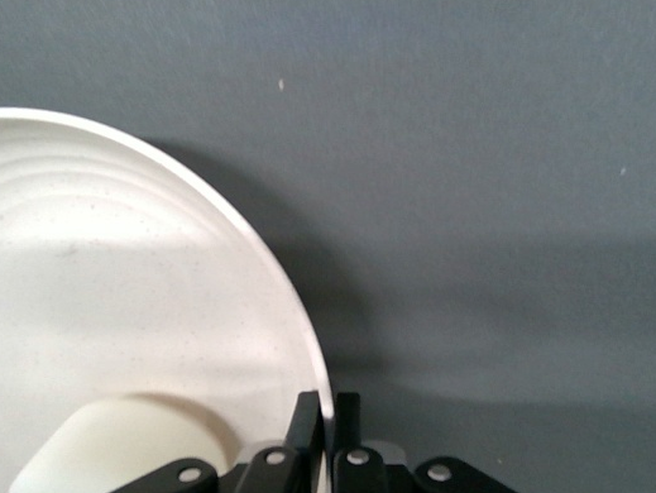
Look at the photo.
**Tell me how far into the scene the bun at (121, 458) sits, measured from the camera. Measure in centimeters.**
19.0 centimeters or so.

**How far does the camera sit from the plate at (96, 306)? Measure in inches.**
Somewhere near 7.2 inches.

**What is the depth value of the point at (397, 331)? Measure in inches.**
Looks like 6.7 inches.

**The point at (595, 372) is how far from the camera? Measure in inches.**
Looks like 6.4 inches.

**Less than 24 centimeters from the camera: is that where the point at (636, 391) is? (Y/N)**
Y

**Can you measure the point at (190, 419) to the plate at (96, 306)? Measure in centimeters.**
Close to 5.4 centimeters.

